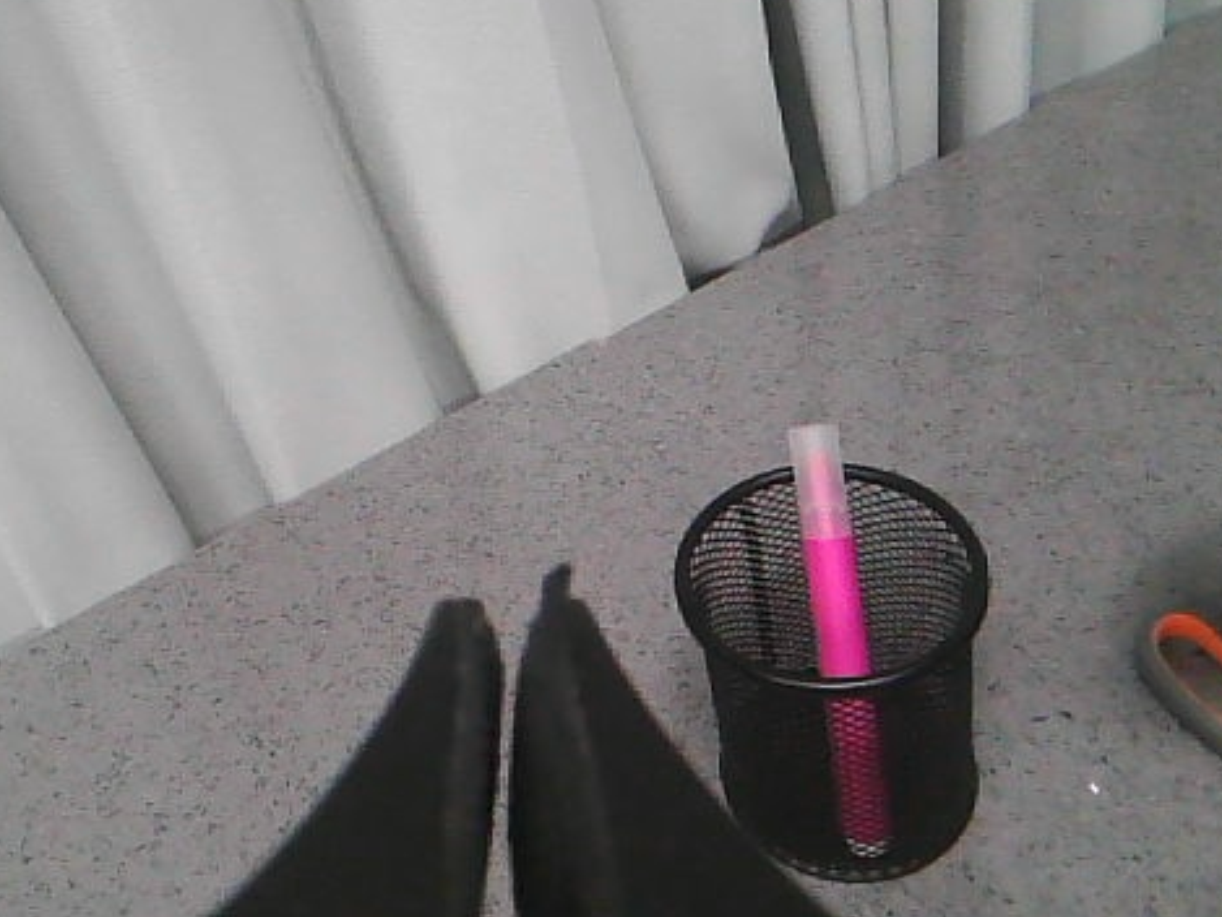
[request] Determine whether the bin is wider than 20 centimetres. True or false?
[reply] false
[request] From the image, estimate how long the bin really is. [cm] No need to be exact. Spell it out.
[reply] fourteen centimetres
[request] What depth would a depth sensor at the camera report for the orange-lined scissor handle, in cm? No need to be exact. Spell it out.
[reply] forty-three centimetres
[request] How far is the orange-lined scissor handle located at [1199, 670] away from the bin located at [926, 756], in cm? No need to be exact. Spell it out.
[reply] twelve centimetres
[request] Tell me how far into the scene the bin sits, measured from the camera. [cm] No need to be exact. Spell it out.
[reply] thirty-seven centimetres
